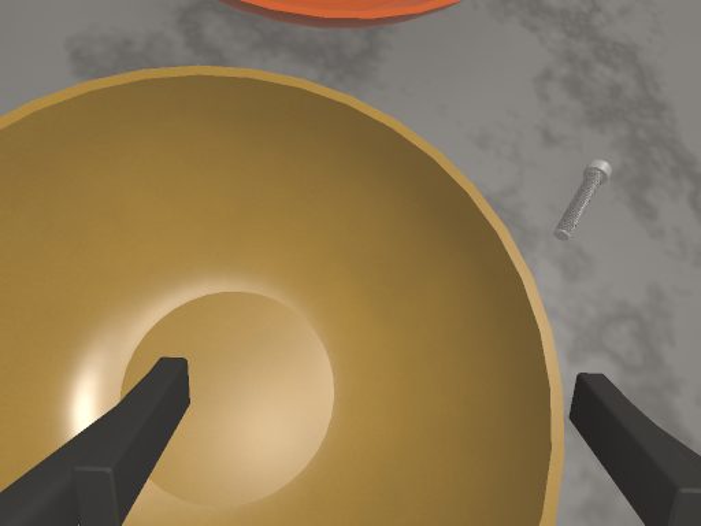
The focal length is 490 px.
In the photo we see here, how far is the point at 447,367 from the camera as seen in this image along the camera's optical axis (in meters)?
0.140

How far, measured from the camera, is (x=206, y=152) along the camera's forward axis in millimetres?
145

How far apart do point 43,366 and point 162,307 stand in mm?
35

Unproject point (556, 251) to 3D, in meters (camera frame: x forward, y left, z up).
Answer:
(0.185, -0.077, 0.004)

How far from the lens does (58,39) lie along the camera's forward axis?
18.5 centimetres

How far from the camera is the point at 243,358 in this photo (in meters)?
0.151

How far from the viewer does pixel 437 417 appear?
138 millimetres

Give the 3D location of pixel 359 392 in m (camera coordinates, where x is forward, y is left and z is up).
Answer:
(0.151, -0.003, -0.040)

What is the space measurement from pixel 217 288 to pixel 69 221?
0.045 m

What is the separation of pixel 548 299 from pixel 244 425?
0.370 ft

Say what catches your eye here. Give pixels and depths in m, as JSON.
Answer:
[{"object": "bolt", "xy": [582, 197], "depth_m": 0.186}, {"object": "bowl", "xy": [275, 306], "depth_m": 0.158}]

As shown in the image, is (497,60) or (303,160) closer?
(303,160)

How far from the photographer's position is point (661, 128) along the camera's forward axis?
0.213 metres

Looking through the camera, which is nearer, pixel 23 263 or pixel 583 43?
pixel 23 263

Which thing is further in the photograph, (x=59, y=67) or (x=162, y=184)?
(x=59, y=67)

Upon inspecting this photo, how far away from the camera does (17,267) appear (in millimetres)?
130

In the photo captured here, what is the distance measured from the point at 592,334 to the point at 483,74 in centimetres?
11.5

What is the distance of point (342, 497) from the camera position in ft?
0.455
